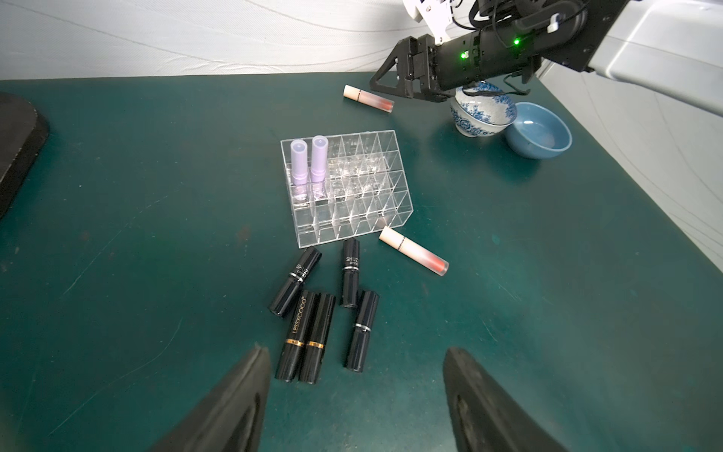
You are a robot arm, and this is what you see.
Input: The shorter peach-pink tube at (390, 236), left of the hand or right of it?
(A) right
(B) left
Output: (A)
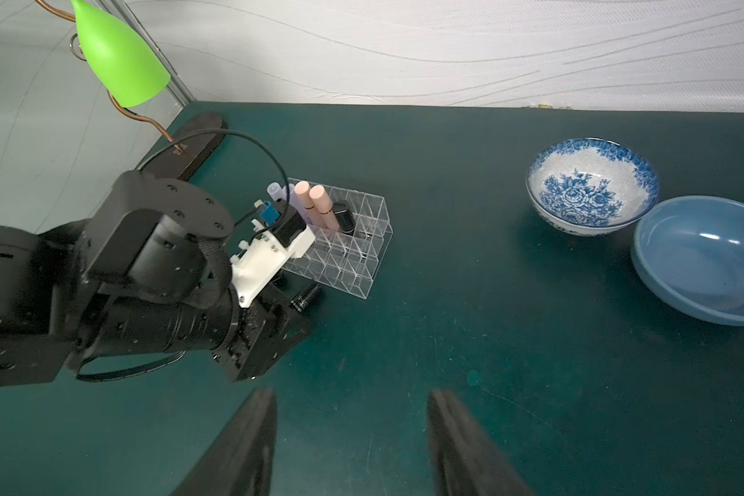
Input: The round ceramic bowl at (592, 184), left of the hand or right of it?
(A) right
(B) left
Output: (A)
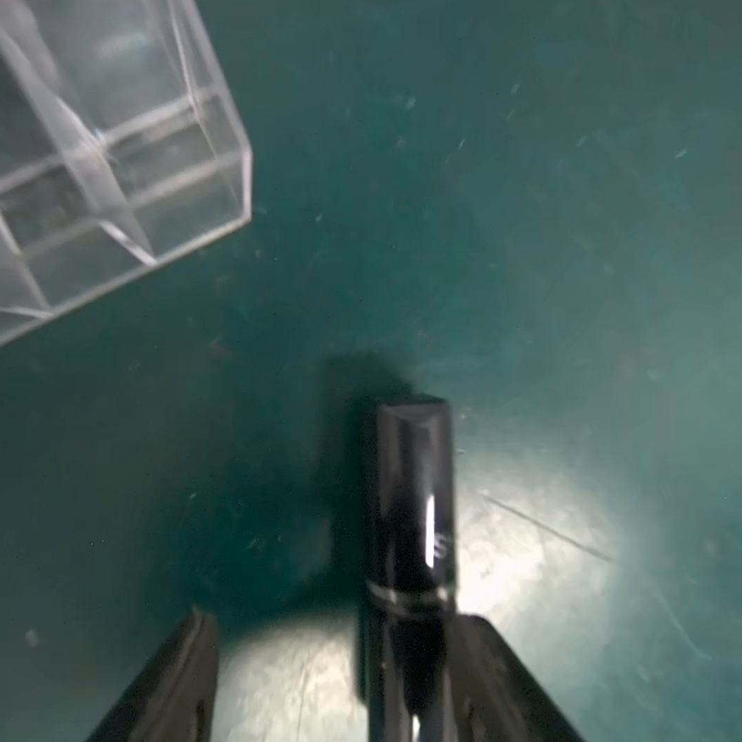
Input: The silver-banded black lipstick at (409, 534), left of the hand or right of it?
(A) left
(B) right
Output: (B)
